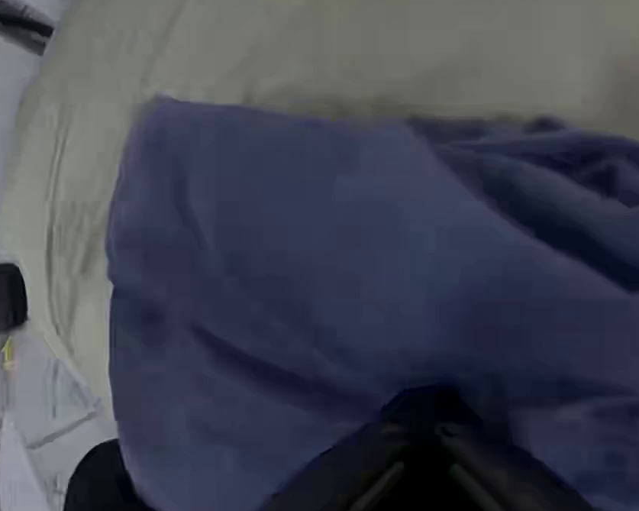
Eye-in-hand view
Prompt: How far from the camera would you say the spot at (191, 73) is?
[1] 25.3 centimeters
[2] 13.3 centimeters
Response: 1

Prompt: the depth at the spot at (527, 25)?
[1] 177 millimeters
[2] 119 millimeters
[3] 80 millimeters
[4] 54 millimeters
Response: 2

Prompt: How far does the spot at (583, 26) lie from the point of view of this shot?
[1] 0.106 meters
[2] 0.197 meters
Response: 1

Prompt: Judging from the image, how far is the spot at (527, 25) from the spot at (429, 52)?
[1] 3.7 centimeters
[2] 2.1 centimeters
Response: 1

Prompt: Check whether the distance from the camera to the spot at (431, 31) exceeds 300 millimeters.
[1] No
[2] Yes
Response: 1

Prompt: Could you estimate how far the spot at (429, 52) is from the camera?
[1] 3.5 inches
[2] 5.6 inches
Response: 2

